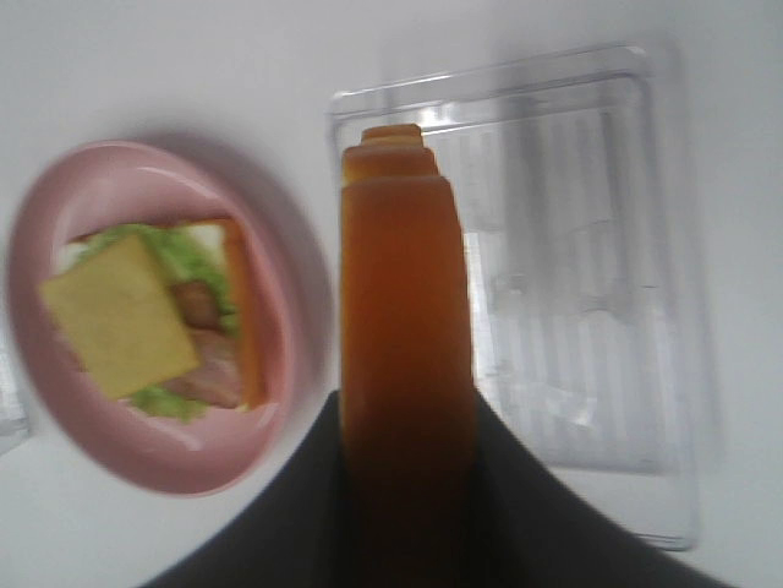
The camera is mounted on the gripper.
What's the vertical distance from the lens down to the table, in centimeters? 29.8
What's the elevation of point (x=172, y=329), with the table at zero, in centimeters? 3.8
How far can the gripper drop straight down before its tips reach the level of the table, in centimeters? 19.2
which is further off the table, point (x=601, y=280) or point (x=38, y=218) point (x=38, y=218)
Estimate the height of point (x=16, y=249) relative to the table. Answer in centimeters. 2.8
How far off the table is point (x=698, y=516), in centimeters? 0.0
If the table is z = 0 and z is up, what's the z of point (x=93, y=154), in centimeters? 2.6
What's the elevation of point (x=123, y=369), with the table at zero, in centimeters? 3.5
